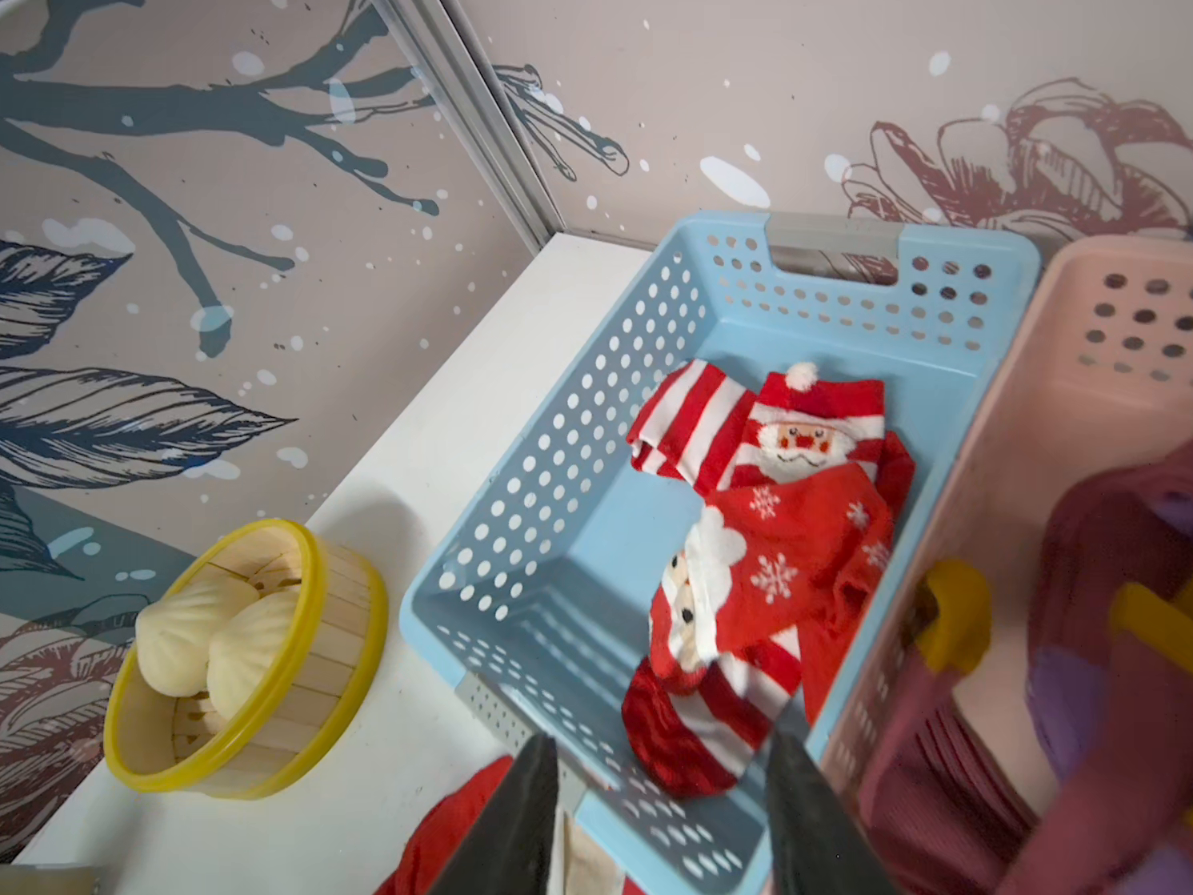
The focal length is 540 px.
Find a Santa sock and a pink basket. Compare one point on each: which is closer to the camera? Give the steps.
Santa sock: pixel (687, 431), depth ≈ 34.0 cm
Pink basket: pixel (1130, 367), depth ≈ 26.4 cm
Depths: 26.4 < 34.0
Closer to the camera: pink basket
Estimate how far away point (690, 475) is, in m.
0.333
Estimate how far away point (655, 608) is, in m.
0.293
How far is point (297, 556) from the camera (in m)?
0.388
